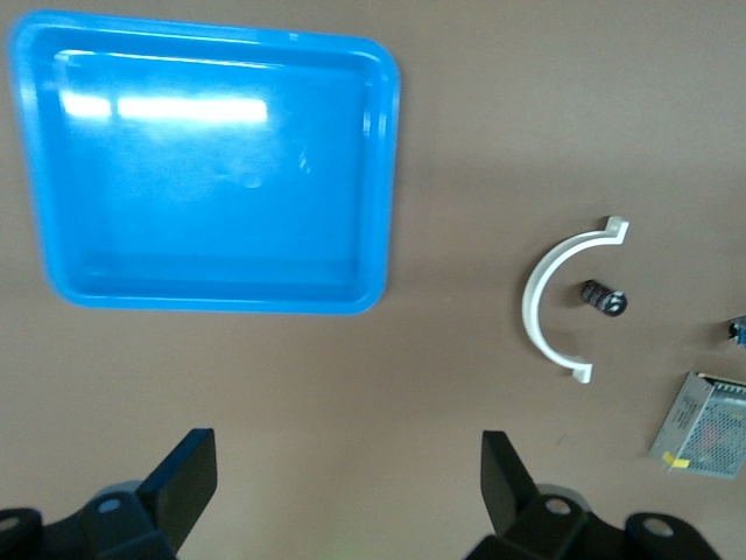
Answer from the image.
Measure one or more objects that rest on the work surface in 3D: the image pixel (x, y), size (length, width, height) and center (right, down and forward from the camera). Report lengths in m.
blue plastic tray: [171, 165], [0.335, 0.260, 0.027], [-0.152, -0.099, 0.441] m
small black cylinder: [610, 301], [0.031, 0.026, 0.047], [0.256, 0.017, 0.504] m
white curved plastic part: [614, 233], [0.195, 0.098, 0.024], [0.218, 0.023, 0.514] m

